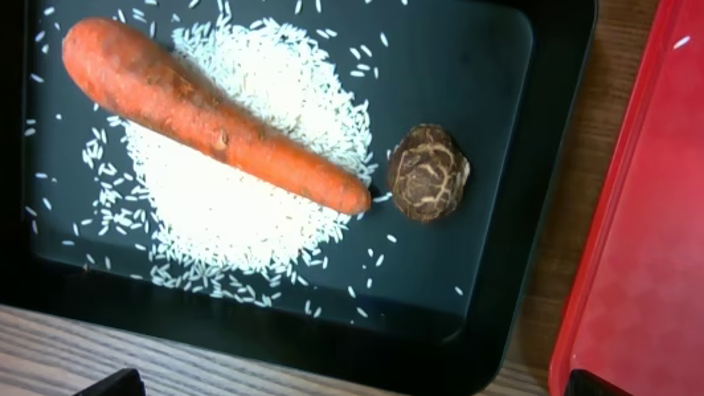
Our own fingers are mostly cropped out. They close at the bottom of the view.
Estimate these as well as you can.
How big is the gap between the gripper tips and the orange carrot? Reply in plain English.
It measures 137 mm.

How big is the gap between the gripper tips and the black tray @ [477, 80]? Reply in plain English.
It measures 160 mm.

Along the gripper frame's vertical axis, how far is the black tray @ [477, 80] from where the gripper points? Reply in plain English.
Move 51 mm up.

